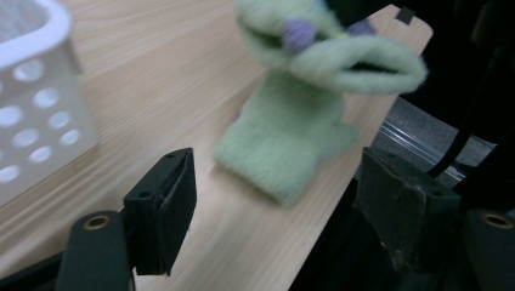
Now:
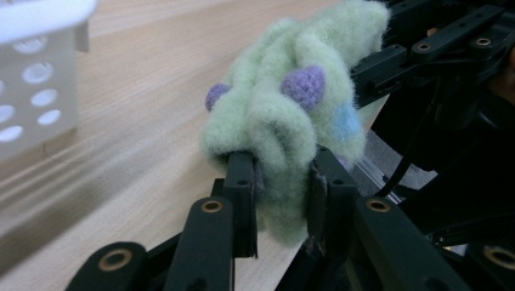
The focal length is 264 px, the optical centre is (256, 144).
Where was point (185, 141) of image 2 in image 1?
[195, 142]
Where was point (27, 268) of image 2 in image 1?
hidden
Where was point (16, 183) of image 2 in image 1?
[55, 196]
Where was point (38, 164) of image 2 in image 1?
[70, 179]
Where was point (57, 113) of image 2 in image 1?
[77, 131]
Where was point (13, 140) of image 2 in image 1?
[45, 161]
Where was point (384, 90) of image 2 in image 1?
moved
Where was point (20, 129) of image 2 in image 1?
[47, 151]
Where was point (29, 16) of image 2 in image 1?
[18, 45]
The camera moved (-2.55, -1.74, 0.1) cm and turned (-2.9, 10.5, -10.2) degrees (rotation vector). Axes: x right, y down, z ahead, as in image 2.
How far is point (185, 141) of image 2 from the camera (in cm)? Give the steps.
Match in image 1: (195, 142)
Lens distortion: small
With the camera's turn undone = (195, 142) rotated by (2.9, -10.5, 10.2) degrees = (144, 112)
Parallax in x = 144 - 185 = -41 px
Pixels from centre = 144 - 256 = -112 px
Depth = (focal length · move right - pixels from centre · move ahead) / parallax = (264 · (-2.55) - (-112) · 0.1) / (-41) = (-673.2 - (-11.2)) / (-41) = -662 / (-41) = 16.1 cm
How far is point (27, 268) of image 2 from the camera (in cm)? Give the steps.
Match in image 1: hidden, so can't triangulate
Estimated depth ≈ 10.3 cm
